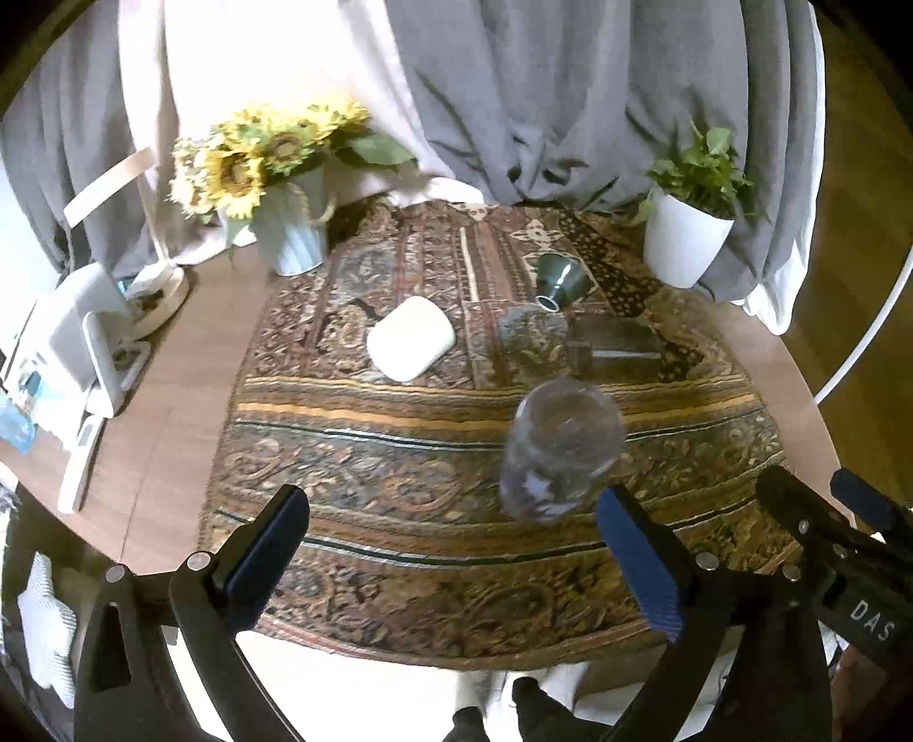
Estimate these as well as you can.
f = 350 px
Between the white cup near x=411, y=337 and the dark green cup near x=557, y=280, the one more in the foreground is the white cup.
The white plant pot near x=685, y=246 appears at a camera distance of 0.410 m.
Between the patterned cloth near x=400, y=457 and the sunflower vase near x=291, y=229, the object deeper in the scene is the sunflower vase.
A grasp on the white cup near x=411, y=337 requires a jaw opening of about 0.085 m.
